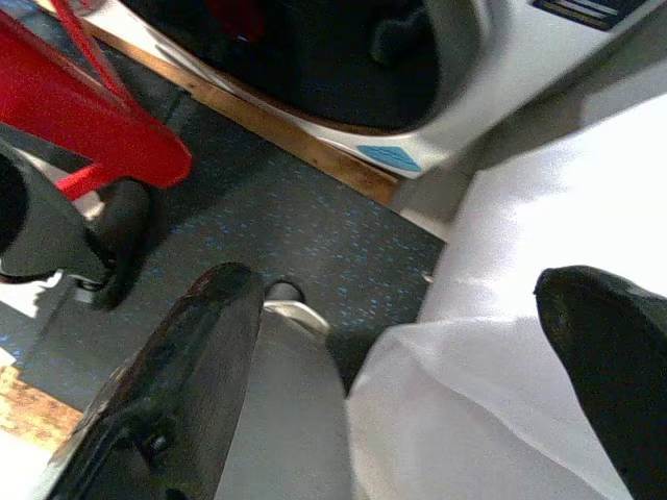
Estimate the true distance between the dark floor @ (302,218) and the point at (191,208). Reply in plain English.
Answer:
Roughly 167 millimeters in a straight line.
Next, the distance between the point at (118,69) and the point at (412,259). Reply in plain English.
Answer:
Roughly 534 millimeters in a straight line.
How far are the point at (225,236) and the point at (303,124) from each other? Reply in plain English.
Answer:
It comes to 206 millimeters.
depth of the point at (303,124)
Reply in plain English.
Answer:
The point at (303,124) sits about 635 millimeters away.
How far would I have to move to get from the point at (123,317) to the point at (114,271) in a straight line? Reply in plain English.
Answer:
Roughly 80 millimeters.
Need depth of the dark floor @ (302,218) from the camera. Reply in plain English.
Answer:
635 millimeters or so.
